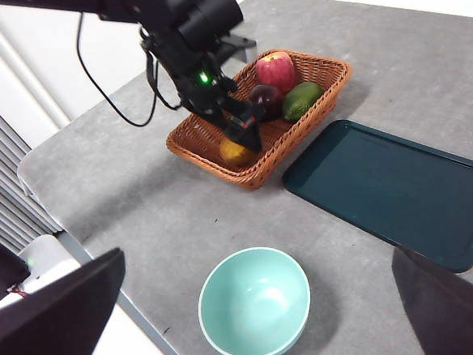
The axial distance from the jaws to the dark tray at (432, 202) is 31.3cm.
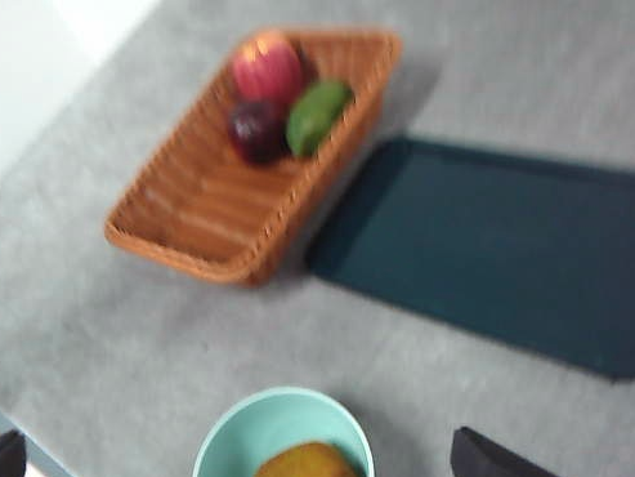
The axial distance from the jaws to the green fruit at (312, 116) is 43.7cm.
